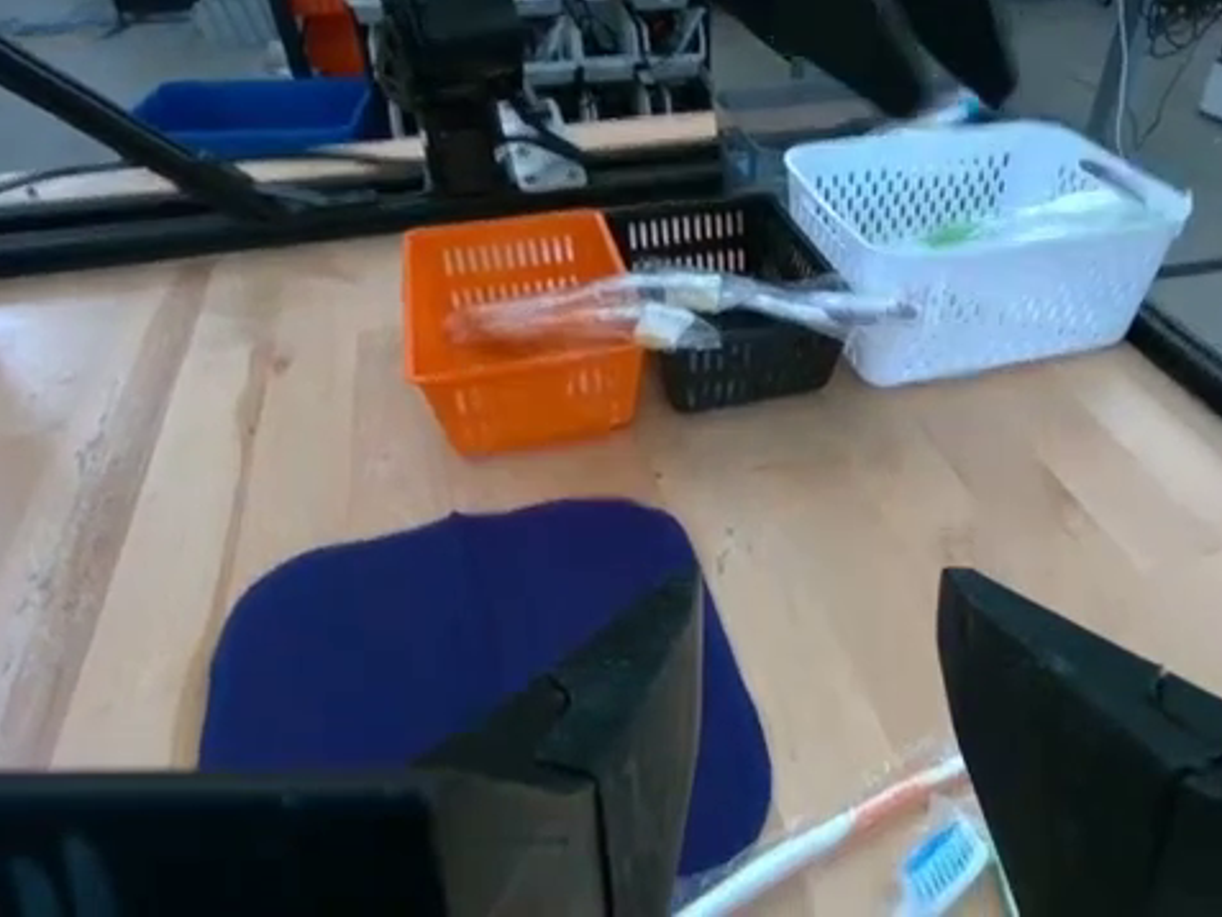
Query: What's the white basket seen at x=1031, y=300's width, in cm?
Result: Around 18.6cm.
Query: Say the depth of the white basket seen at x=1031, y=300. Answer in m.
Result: Around 0.437m.
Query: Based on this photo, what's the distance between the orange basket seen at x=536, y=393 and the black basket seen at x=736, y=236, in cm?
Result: Around 20.0cm.
